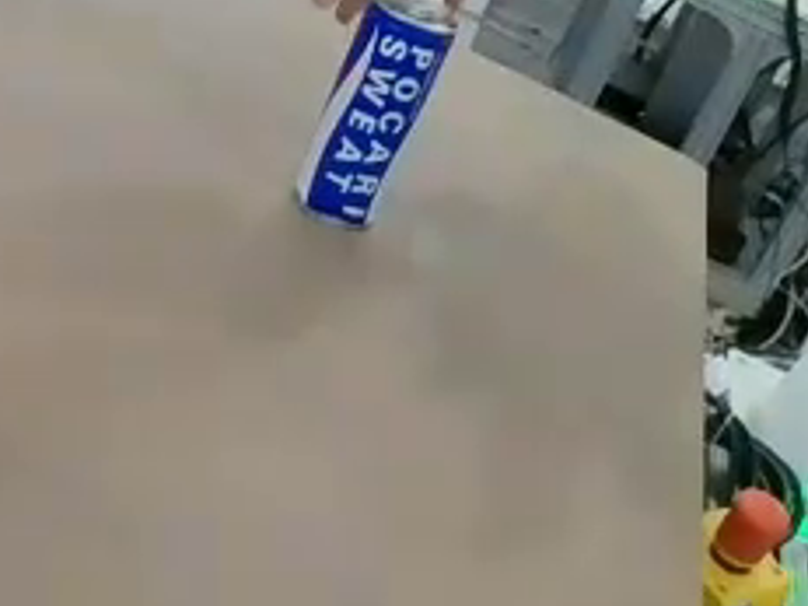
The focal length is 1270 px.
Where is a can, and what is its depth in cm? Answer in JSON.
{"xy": [404, 40], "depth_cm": 68.2}
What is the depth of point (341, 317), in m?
0.66
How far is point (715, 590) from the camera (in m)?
0.76
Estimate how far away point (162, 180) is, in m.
0.69
